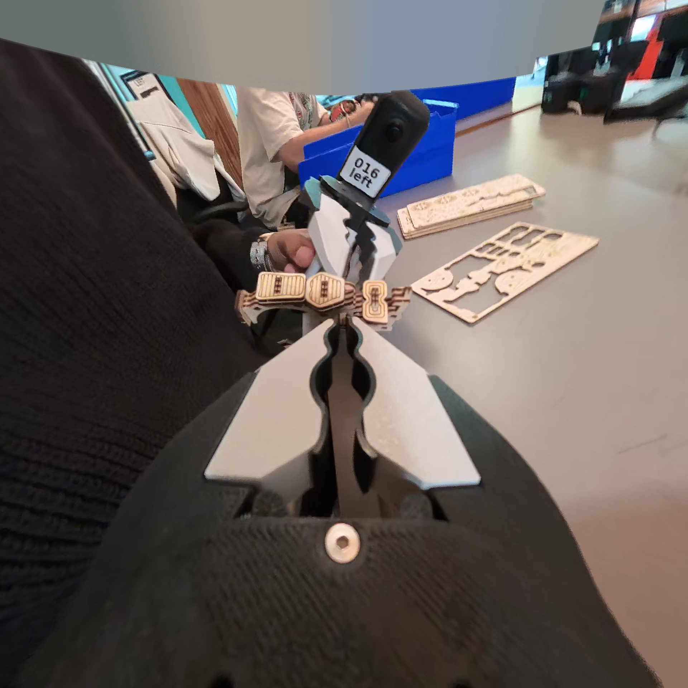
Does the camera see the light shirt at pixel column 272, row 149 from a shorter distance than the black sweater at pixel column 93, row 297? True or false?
False.
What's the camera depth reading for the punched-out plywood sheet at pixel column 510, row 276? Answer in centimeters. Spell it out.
Twenty-nine centimetres.
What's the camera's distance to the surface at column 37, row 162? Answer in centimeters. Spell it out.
Thirteen centimetres.
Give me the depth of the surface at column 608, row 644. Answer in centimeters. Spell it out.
Four centimetres.
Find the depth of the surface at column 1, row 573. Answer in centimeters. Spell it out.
Nine centimetres.
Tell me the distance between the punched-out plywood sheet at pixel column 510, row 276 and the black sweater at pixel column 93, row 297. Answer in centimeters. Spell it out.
Thirty-three centimetres.
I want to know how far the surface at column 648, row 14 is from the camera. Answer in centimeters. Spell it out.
One hundred forty-two centimetres.
